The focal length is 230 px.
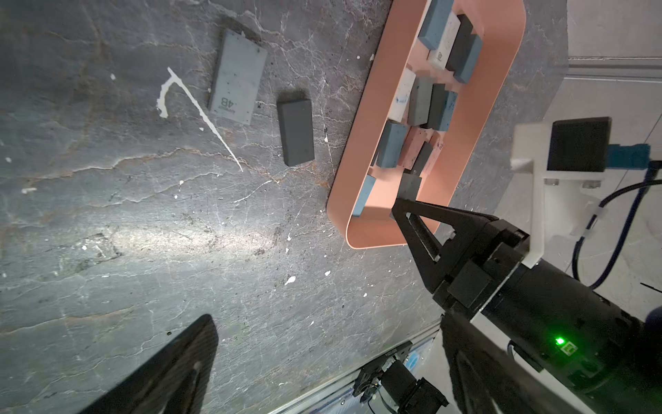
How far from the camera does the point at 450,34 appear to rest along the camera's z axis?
0.23 metres

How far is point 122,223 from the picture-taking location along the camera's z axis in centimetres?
13.8

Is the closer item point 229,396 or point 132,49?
point 132,49

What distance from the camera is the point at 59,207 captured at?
0.12 meters

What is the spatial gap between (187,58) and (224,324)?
20.0 cm

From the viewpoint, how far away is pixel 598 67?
0.54 metres

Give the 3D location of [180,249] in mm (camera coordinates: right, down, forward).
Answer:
(-105, 34, 164)

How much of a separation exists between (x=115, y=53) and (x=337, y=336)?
0.37 metres

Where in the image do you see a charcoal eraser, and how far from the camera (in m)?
(296, 132), 0.176 m

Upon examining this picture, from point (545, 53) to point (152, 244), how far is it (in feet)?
2.16

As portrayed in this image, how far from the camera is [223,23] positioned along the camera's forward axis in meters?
0.13

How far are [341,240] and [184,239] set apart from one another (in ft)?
0.52

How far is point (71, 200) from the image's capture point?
0.12 meters

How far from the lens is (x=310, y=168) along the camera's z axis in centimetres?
20.5

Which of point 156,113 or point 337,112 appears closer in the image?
point 156,113

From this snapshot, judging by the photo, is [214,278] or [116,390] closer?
[116,390]

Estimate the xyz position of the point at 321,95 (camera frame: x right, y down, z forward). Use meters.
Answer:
(-0.007, -0.077, 0.185)

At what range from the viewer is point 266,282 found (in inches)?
8.81
